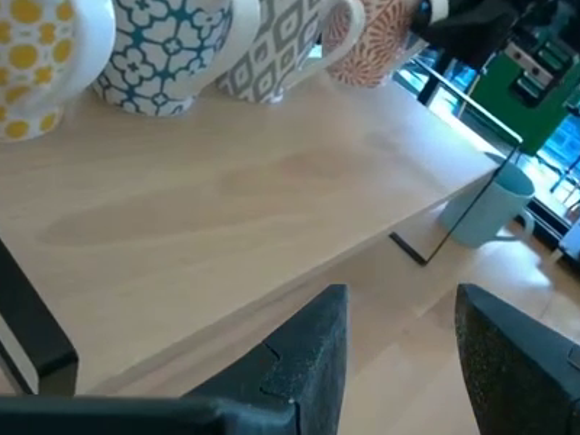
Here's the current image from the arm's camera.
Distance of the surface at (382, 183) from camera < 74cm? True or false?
true
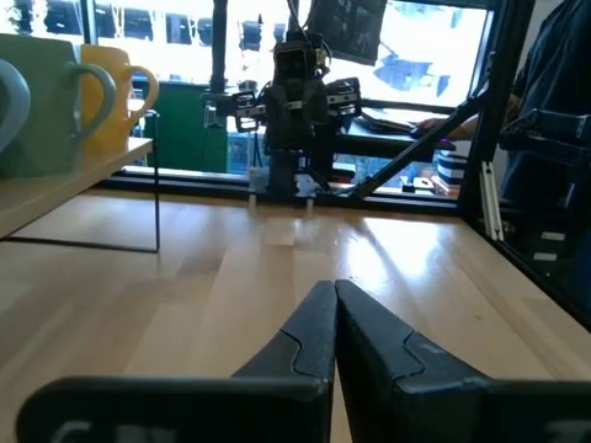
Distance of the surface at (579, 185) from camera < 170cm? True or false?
true
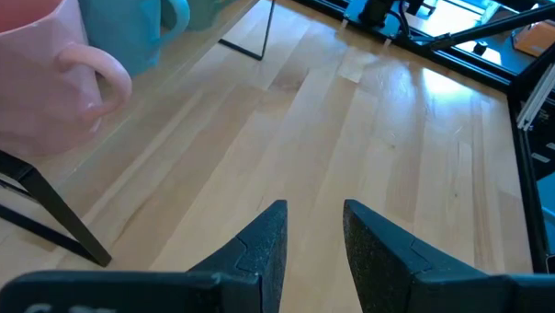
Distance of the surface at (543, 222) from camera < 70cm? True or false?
true
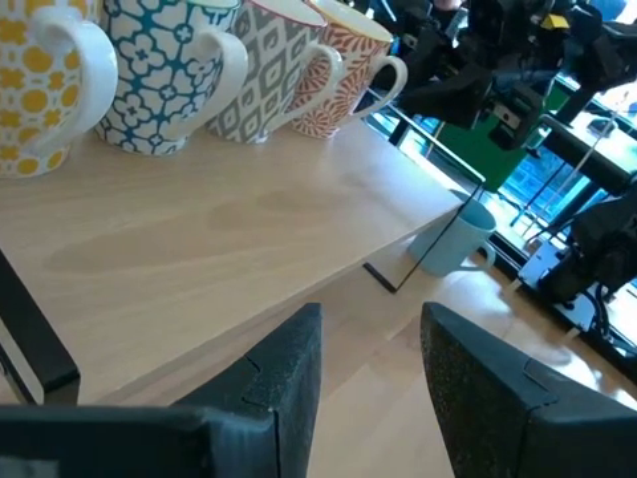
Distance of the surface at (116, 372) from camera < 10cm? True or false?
false
